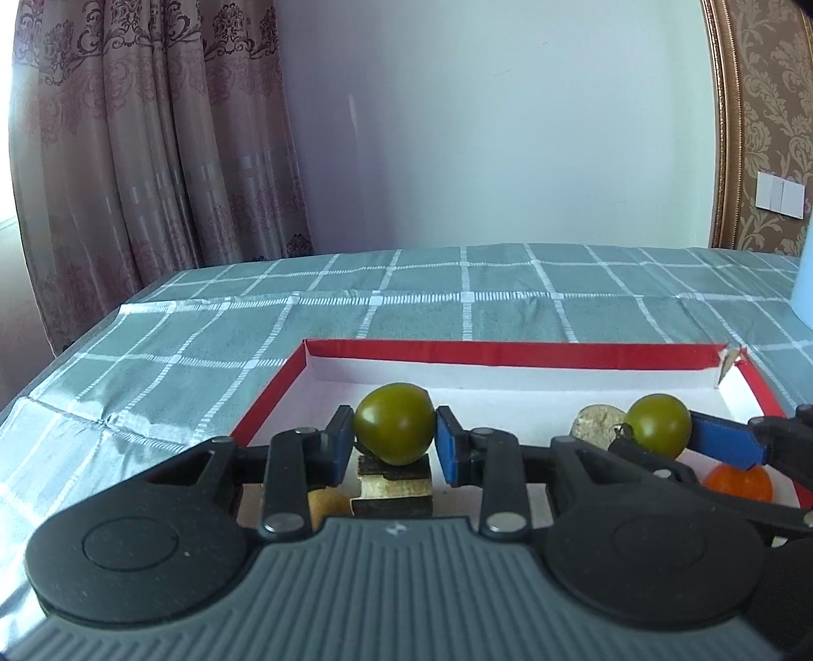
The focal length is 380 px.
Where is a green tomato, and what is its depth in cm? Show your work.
Position in the image: (394, 421)
Opposite edges: (394, 383), (394, 464)
Apparent span = 464 - 383 = 81 px
Actual span ≈ 3.2 cm
Depth = focal length · actual span / apparent span = 380 · 3.2 / 81 = 15.0 cm
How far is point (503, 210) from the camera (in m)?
0.987
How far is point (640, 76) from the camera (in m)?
0.652
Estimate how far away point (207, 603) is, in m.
0.039
